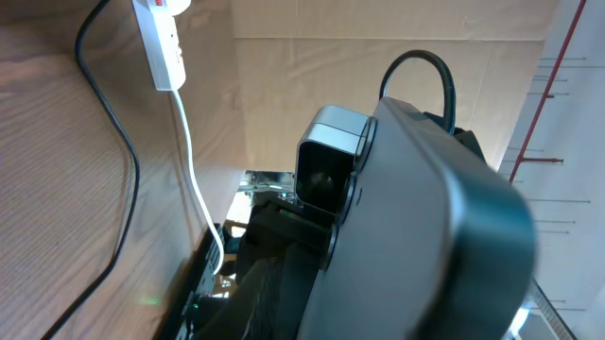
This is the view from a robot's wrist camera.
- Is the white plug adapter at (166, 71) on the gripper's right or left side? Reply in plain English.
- In this image, the white plug adapter at (166, 71) sits on the gripper's left.
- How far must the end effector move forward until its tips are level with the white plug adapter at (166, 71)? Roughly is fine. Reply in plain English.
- The axial distance from the jaws to the white plug adapter at (166, 71) is 0.37 m.
